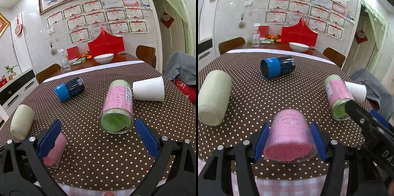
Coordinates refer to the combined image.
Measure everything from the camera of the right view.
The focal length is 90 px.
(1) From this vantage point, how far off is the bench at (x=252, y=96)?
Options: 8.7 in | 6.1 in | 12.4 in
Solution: 8.7 in
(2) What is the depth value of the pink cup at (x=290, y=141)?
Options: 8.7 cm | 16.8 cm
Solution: 8.7 cm
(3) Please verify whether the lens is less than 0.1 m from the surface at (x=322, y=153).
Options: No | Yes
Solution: Yes
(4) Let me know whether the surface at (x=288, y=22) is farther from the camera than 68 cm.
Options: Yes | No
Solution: Yes
